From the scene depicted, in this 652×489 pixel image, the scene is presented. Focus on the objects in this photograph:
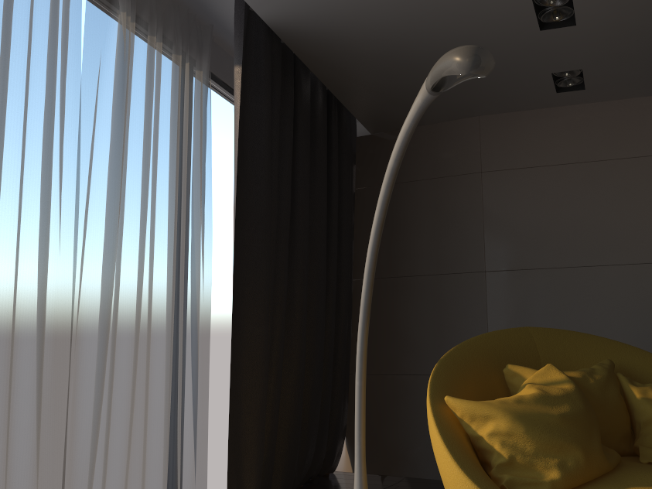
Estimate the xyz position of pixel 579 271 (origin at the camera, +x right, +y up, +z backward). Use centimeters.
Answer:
(166, -18, -431)

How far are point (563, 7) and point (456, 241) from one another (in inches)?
75.3

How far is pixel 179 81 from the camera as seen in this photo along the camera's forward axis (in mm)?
3495

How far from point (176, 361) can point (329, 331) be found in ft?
4.47

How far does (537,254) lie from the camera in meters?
4.43

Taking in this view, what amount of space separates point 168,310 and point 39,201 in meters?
0.94

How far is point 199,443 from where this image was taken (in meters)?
3.62

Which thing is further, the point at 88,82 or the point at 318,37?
the point at 318,37

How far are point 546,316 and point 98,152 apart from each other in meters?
2.90

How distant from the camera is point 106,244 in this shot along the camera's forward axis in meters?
2.90

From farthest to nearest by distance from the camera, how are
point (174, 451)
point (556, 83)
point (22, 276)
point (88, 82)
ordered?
1. point (556, 83)
2. point (174, 451)
3. point (88, 82)
4. point (22, 276)

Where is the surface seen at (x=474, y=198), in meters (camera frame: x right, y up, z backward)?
(1.03, 0.32, -4.66)

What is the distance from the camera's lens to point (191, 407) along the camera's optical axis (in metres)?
3.51

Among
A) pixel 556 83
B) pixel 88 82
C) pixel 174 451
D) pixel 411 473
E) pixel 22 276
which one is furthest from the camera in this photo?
pixel 411 473

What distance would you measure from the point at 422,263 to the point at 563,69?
167 centimetres

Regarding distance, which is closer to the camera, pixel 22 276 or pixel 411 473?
pixel 22 276

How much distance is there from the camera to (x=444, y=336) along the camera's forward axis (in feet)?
15.3

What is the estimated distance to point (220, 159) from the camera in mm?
4135

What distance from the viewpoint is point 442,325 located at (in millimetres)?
4695

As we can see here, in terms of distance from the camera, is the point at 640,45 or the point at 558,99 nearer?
the point at 640,45

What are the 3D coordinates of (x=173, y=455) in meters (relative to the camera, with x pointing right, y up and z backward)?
(-0.72, -1.01, -3.37)

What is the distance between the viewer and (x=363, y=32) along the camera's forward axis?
11.3 feet

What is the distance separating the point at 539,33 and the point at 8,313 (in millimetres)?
2705
